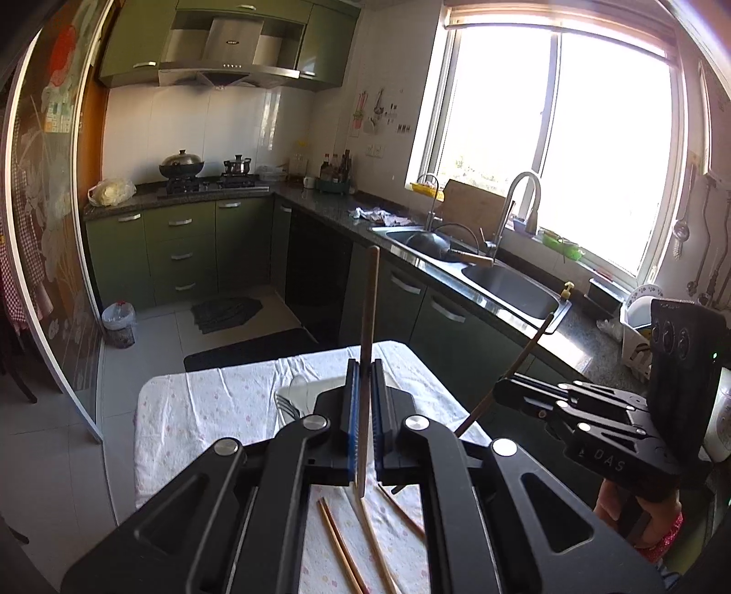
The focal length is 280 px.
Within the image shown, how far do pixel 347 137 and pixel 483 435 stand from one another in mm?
2005

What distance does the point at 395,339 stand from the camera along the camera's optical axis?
3.407ft

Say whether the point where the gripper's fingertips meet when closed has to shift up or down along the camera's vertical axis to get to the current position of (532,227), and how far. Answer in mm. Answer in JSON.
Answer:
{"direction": "up", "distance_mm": 279}

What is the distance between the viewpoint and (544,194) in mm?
1061

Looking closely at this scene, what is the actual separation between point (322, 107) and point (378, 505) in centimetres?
243.2

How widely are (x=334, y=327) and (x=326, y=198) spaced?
2.676 feet

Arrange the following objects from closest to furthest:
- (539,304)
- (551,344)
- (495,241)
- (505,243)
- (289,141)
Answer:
(551,344)
(539,304)
(495,241)
(505,243)
(289,141)

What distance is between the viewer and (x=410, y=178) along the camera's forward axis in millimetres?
1544

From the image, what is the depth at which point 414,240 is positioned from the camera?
113.4 cm

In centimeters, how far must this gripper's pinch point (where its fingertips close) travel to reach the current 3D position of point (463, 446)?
6.6

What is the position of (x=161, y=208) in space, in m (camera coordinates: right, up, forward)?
(-1.151, 0.518, 1.239)

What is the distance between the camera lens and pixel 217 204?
1462 millimetres

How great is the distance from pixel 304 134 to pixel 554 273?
213.3 cm

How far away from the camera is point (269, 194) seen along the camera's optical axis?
1.64 meters

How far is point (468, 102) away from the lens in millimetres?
1198

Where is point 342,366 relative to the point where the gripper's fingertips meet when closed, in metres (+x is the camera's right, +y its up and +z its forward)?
(-0.041, -0.100, 0.425)

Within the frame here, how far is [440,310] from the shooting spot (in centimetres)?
81.4

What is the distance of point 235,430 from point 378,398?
389mm

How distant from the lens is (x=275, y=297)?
6.567 feet

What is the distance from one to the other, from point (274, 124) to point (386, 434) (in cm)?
241.2

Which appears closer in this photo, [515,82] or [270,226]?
[515,82]

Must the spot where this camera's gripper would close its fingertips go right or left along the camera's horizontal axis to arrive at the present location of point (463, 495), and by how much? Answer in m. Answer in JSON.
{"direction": "right", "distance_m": 0.024}

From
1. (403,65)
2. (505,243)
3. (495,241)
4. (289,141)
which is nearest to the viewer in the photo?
(495,241)

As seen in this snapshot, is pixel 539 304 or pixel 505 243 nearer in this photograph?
pixel 539 304

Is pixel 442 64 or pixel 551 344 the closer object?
pixel 551 344

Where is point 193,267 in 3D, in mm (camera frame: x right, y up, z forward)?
(-1086, 202, 1558)

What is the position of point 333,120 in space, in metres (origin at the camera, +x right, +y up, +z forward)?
(-0.226, 1.356, 1.821)
